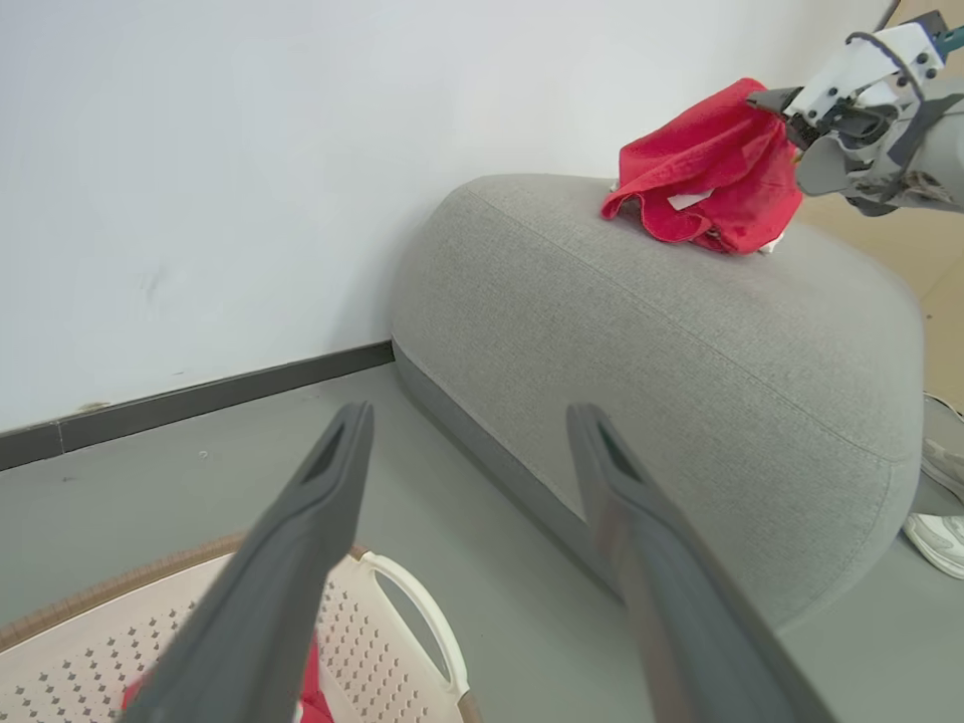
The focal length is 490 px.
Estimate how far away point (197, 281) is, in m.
0.478
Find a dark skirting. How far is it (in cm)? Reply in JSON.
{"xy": [140, 418], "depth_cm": 52.0}
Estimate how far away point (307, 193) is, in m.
0.501
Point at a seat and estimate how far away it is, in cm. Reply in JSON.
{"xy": [691, 341], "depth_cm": 40.3}
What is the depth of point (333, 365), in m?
0.686
